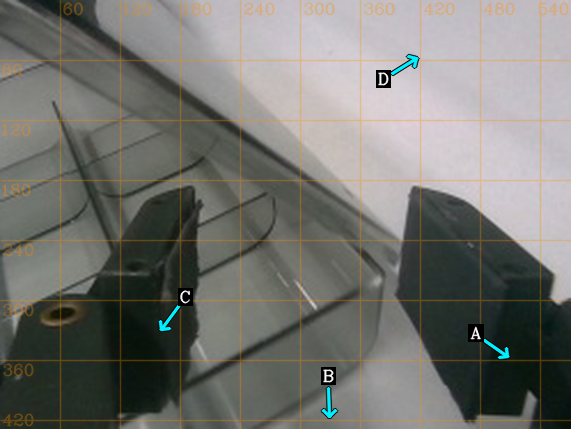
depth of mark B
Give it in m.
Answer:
approx. 0.150 m
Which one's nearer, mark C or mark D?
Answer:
mark C
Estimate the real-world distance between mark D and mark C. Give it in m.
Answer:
approx. 0.240 m
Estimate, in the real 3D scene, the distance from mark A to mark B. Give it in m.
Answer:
approx. 0.087 m
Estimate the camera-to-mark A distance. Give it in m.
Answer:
approx. 0.074 m
